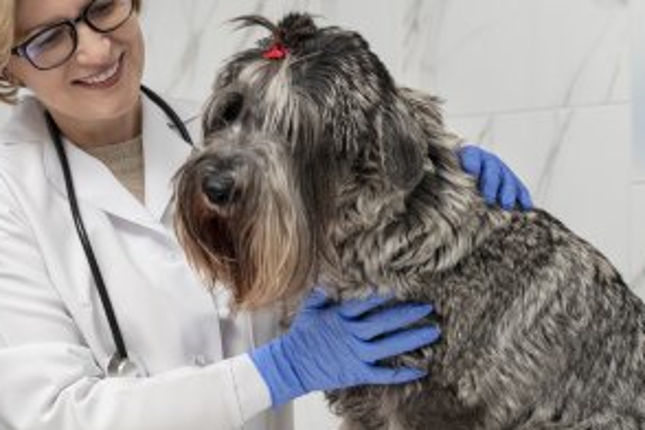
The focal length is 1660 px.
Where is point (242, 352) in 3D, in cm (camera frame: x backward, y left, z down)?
(-239, 12, 20)

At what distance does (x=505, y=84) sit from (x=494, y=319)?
92 centimetres

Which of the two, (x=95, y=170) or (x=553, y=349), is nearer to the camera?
(x=553, y=349)

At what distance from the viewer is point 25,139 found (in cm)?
241

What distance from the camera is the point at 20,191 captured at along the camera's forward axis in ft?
7.60

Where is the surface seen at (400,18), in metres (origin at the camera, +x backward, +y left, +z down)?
(-3.03, -0.14, -0.36)

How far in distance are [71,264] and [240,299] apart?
0.48 m

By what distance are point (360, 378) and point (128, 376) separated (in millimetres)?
421

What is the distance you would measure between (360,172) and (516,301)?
256 mm

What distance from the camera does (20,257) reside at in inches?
89.1

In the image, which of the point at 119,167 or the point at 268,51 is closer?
the point at 268,51

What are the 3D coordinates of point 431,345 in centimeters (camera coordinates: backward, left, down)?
(-196, -13, 15)

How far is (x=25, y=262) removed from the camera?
226cm

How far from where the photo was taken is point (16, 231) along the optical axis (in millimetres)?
2278

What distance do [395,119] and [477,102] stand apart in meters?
1.03

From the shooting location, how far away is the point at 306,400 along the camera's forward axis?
3204mm

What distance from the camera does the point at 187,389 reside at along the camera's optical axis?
2084mm

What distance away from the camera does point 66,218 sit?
7.72 feet

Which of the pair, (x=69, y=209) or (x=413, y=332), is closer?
(x=413, y=332)

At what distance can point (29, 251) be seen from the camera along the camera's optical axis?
228 centimetres

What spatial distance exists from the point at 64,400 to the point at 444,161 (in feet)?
1.90
